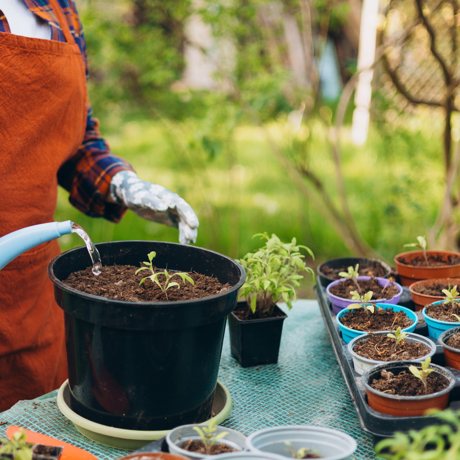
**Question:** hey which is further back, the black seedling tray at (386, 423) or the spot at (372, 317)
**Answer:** The spot at (372, 317)

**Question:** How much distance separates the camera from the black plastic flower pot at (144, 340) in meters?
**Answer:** Approximately 0.998 metres

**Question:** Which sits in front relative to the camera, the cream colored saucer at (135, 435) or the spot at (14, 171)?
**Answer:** The cream colored saucer at (135, 435)

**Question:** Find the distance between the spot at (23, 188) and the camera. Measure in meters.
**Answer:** Approximately 1.324 metres

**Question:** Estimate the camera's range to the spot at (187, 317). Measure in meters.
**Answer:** Approximately 0.990 metres

